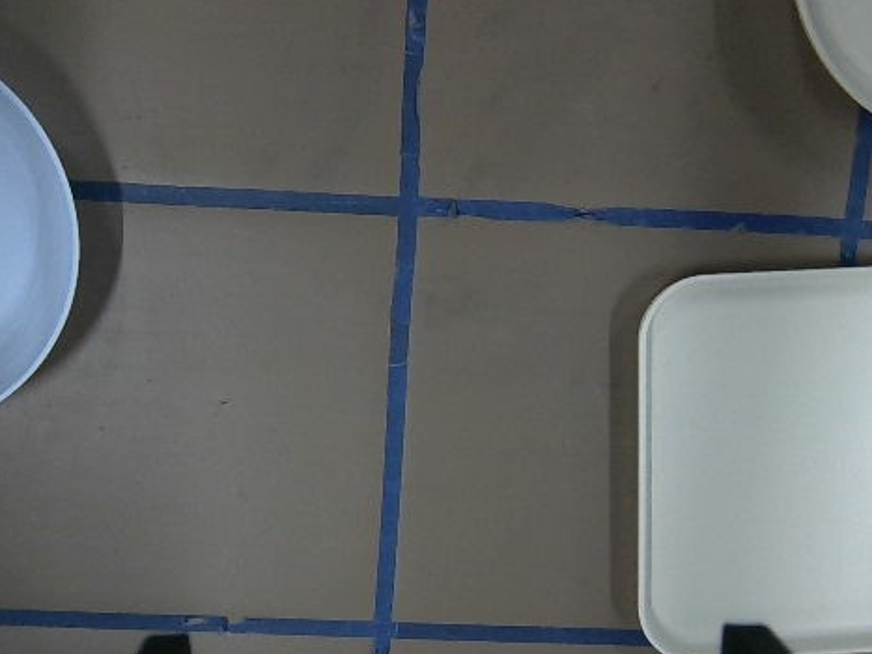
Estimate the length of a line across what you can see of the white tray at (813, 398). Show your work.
Actual size ~ 22.3 cm
Edges: (809, 271), (809, 653)
Size in pixels = 653 - 271 = 382 px
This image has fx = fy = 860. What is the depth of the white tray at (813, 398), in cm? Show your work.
Distance from the camera = focal length * actual size / size in pixels = 860 * 22.3 / 382 = 50.2 cm
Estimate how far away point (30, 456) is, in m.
0.471
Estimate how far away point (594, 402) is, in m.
0.475
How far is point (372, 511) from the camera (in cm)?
48.2
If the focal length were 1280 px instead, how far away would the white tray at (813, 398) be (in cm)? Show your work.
Distance from the camera = focal length * actual size / size in pixels = 1280 * 22.3 / 382 = 74.7 cm
